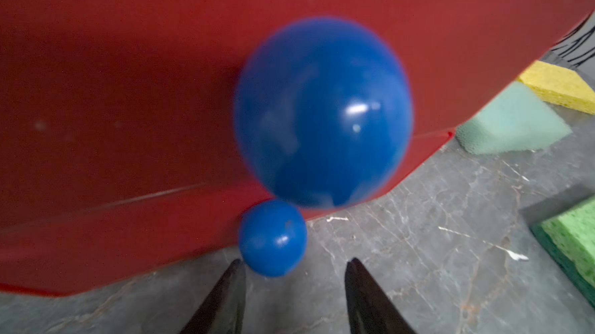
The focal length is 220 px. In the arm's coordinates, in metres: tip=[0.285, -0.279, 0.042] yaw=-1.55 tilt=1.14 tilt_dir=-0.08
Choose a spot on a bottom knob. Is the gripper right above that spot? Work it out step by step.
Bottom knob: pixel (273, 238)
Where the gripper would land: (294, 267)
Error right in the image ≈ -0.012 m
Error up in the image ≈ 0.007 m
Image right, in the arm's axes = (cos(yaw), sin(yaw)) = (cos(-1.55), sin(-1.55)) = (0.021, -1.000)
Image up, in the arm's axes = (-sin(yaw), cos(yaw)) = (1.000, 0.021)
Move = error right × image right + error up × image up = -0.012 × (0.021, -1.000) + 0.007 × (1.000, 0.021) = (0.007, 0.012) m
Target = tip + move = (0.285, -0.279) + (0.007, 0.012) = (0.292, -0.267) m
Distance to move = √(0.007² + 0.012²) = 0.014 m
Lined up (within 0.02 m)? 0.014 < 0.02, so yes
